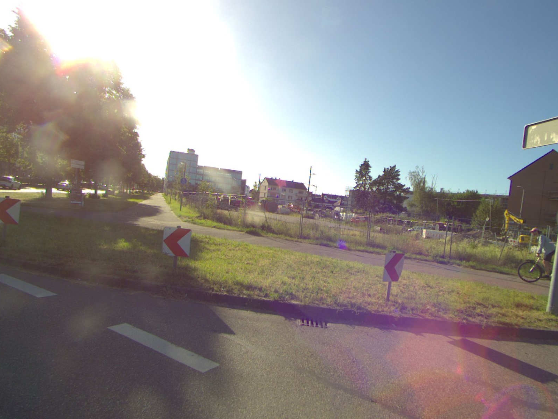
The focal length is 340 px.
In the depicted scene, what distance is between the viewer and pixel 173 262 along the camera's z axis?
25.6 feet

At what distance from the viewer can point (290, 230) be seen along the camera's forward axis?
18.6 meters

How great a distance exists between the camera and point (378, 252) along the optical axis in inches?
605

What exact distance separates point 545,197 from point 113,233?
5370 cm

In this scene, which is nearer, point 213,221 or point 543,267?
point 543,267

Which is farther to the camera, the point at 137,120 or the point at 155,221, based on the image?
the point at 137,120

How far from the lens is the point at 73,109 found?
73.6 feet

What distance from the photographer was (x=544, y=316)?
650 cm

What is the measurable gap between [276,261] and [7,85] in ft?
66.6

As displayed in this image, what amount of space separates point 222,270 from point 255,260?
2.23 meters

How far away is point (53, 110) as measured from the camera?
21520 millimetres

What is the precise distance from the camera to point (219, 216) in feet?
72.9

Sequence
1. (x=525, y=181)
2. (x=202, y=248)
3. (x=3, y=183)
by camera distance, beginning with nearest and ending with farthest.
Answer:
(x=202, y=248)
(x=3, y=183)
(x=525, y=181)

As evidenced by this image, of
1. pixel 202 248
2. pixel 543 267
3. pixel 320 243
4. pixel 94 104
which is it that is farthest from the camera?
pixel 94 104

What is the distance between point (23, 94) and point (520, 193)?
5632cm

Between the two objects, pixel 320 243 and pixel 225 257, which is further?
pixel 320 243

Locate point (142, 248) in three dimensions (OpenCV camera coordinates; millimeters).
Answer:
(-3657, 1005, 9393)

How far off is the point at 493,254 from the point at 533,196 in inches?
1630

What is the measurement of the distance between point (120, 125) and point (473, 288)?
75.4 ft

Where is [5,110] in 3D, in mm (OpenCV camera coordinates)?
(-17921, -6234, 23668)

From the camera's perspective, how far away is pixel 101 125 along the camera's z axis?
2371 cm

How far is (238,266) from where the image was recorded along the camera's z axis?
8214 millimetres

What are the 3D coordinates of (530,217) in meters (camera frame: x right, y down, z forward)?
(35.27, 1.06, 46.58)
